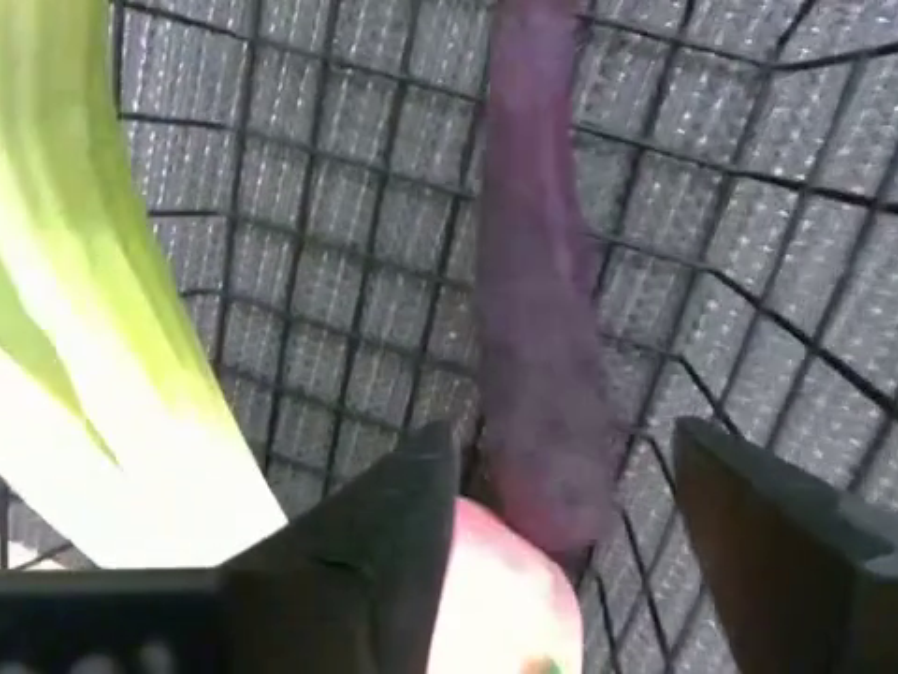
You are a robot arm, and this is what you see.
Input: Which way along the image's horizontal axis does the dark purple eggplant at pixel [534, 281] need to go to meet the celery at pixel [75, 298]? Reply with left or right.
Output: left
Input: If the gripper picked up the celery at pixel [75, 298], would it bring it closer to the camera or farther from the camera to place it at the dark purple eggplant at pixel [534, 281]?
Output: farther
